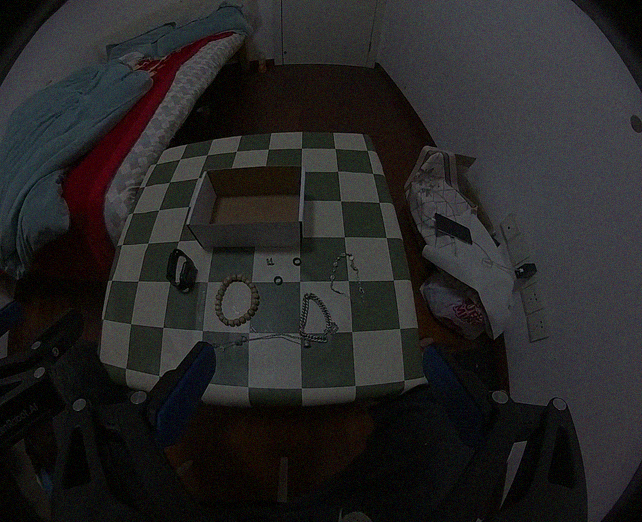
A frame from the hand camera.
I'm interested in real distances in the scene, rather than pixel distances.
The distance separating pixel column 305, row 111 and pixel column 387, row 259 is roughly 133 cm.
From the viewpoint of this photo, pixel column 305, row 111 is 129 cm away.
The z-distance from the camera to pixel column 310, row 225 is 43 cm.
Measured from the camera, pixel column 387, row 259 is 41 cm away.
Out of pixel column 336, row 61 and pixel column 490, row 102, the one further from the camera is pixel column 336, row 61.
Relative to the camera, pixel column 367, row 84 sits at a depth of 153 cm.
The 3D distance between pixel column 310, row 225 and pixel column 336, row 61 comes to 226 cm.
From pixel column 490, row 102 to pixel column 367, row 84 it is 127 cm.
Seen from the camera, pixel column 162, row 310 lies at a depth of 35 cm.
